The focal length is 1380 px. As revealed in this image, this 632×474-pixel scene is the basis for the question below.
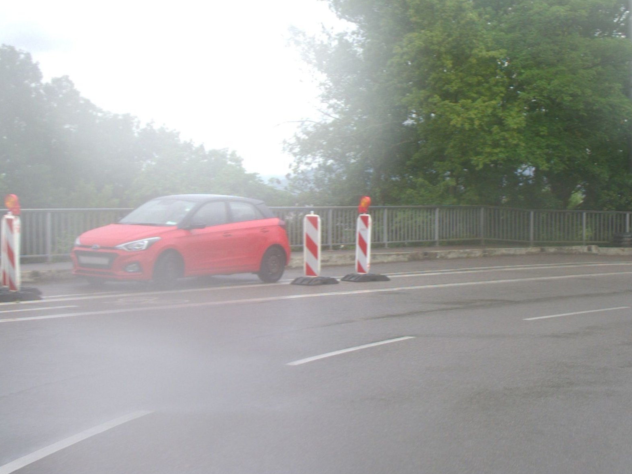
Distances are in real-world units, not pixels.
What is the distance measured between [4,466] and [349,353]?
6.13m

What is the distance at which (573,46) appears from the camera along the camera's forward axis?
35680 millimetres

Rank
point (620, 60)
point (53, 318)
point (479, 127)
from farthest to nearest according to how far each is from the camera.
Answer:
1. point (620, 60)
2. point (479, 127)
3. point (53, 318)

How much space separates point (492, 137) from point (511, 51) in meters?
2.23

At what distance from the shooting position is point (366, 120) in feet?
134

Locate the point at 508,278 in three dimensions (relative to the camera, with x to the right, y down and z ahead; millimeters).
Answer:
(3563, 758, 25640)

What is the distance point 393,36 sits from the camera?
129 ft

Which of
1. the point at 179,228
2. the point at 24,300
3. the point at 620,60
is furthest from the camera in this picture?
the point at 620,60

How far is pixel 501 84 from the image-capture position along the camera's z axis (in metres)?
40.2

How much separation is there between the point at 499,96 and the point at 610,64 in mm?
4551

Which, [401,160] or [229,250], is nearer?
[229,250]

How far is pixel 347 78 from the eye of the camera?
48.2 m

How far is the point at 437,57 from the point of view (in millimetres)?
39485

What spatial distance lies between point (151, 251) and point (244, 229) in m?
2.10

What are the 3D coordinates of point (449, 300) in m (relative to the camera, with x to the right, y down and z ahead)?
(2.01, 0.94, 20.78)

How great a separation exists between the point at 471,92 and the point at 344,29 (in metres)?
15.1

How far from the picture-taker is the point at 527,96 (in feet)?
124

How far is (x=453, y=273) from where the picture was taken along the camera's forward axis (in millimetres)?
26600

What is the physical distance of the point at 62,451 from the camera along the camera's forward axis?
8348 millimetres

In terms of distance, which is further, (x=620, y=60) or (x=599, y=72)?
(x=620, y=60)

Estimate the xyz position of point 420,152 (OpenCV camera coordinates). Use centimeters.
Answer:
(303, -246, 4029)

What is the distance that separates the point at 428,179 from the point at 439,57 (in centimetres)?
495

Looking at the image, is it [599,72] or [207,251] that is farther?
[599,72]
